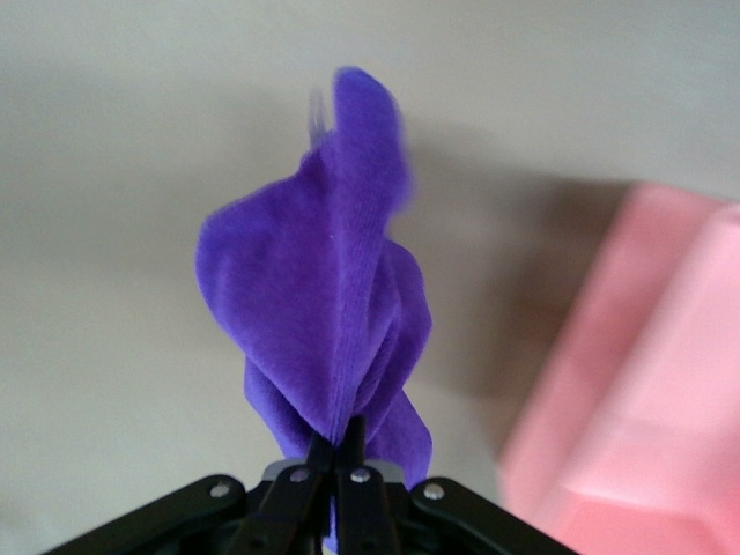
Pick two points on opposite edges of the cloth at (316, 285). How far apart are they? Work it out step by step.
Real size ≈ 9.2 cm
Edge pixels: (206, 300), (420, 271)
Size in pixels = √((420 − 206)² + (300 − 271)²) = 216 px
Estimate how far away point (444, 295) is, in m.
0.351
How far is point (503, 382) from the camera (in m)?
0.384
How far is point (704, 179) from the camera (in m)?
0.305
